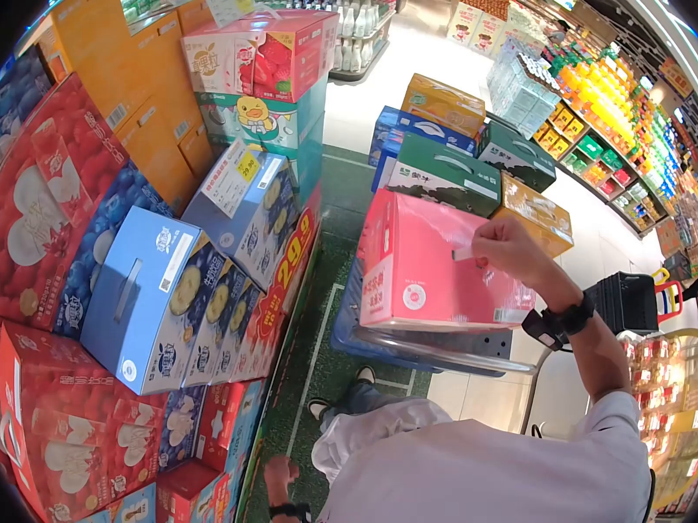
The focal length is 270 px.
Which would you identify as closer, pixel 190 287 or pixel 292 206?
pixel 190 287

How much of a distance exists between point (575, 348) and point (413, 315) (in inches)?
9.47

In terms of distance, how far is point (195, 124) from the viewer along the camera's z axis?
1.685 feet

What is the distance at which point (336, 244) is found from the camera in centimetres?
159.6

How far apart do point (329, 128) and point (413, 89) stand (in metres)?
1.341

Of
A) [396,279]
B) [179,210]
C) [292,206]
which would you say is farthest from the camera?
[292,206]

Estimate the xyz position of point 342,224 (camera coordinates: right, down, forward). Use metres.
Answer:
(-0.038, -0.231, 1.673)

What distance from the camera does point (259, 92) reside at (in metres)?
0.409

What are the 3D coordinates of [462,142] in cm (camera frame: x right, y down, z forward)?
(36.9, -39.7, 77.0)

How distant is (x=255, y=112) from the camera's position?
0.485 meters

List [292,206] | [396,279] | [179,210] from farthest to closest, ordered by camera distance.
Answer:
1. [292,206]
2. [179,210]
3. [396,279]

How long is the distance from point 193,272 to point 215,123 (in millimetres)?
406

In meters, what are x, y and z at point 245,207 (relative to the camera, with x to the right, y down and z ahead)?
(-0.218, -0.114, 0.526)

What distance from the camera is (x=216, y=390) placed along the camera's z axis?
0.650 m

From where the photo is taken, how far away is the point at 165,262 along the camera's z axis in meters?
0.325

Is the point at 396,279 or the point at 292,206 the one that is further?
the point at 292,206

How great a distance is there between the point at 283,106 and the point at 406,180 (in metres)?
0.323

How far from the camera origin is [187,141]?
0.514m

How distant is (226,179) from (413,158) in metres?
0.407

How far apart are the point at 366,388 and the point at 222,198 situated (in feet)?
3.307

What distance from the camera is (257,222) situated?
0.551 metres

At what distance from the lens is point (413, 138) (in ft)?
1.944
